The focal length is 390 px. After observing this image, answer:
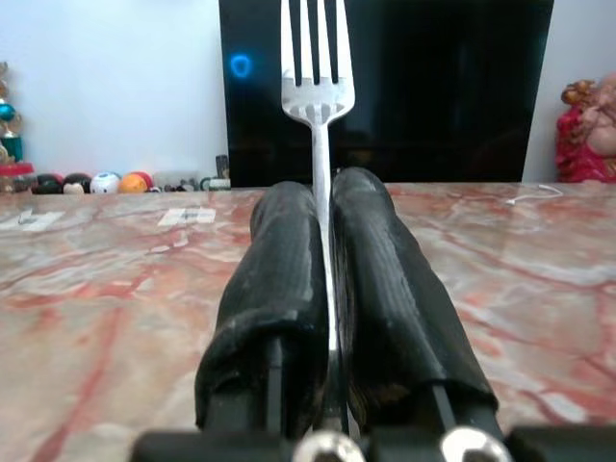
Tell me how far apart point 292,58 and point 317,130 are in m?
0.026

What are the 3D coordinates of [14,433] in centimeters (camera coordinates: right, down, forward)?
(-20.1, 13.9, 26.6)

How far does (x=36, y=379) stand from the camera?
1.032 feet

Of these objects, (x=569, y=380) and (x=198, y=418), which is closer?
(x=198, y=418)

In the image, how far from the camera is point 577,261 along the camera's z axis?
0.517 m

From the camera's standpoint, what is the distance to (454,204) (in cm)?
76.7

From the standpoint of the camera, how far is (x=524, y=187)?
3.014 feet

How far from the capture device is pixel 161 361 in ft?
1.107

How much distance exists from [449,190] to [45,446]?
0.833 meters

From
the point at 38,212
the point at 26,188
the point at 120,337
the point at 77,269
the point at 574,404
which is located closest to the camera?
the point at 574,404

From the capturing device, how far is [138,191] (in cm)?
133.5

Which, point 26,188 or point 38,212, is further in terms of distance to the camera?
point 26,188

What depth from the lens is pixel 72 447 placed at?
256 millimetres

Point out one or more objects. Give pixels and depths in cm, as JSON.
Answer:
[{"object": "fork", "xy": [316, 88], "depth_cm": 11.9}]

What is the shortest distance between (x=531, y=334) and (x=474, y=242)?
0.237m

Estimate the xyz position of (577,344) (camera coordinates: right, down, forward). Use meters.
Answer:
(0.245, 0.103, 0.347)

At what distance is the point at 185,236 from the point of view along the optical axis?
2.048ft

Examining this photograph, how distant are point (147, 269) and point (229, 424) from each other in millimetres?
484
